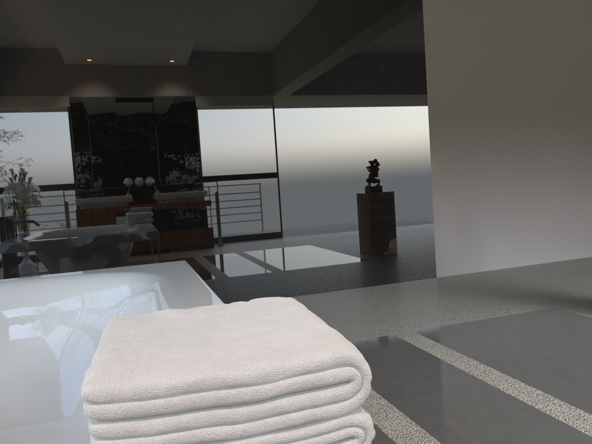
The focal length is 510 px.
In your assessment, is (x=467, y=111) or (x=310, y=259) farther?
(x=467, y=111)

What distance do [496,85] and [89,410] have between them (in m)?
4.45

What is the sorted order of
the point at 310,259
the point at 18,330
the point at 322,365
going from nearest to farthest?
the point at 322,365 → the point at 18,330 → the point at 310,259

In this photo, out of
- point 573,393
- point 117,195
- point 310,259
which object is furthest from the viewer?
point 310,259

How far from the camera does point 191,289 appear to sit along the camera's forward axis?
5.43 ft

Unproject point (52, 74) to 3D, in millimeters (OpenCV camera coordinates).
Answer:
(-1549, -905, 3267)

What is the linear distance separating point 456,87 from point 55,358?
3.53 meters

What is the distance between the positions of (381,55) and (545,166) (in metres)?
1.80

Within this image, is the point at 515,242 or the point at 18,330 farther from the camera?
the point at 515,242

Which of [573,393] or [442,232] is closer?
[573,393]

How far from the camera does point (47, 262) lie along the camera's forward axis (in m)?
3.29

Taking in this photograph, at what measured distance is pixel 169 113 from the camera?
350 cm

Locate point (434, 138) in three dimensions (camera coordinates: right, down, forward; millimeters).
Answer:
(1118, -633, 4141)

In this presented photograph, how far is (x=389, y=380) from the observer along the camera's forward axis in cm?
209

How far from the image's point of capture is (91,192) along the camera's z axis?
3360mm

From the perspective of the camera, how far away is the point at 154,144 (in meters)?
3.47

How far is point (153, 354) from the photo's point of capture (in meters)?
0.58

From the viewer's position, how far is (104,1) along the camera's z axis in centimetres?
335

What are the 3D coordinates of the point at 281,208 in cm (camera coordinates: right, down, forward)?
(-10, -6, 377)

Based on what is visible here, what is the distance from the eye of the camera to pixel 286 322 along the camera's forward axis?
2.23ft

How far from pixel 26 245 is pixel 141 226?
0.71 meters

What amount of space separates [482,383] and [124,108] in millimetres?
2705

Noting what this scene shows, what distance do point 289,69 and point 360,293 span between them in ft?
5.65
